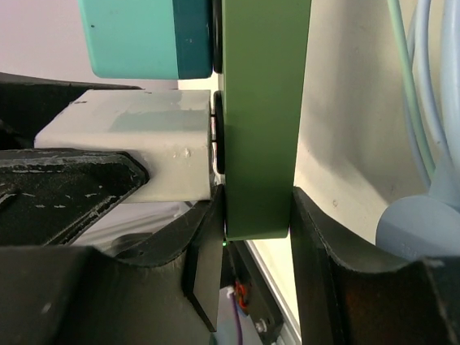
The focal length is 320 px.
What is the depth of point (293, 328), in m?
0.283
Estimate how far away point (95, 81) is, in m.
0.465
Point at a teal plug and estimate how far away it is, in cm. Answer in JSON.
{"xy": [145, 8], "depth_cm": 10.7}
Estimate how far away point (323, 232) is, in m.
0.090
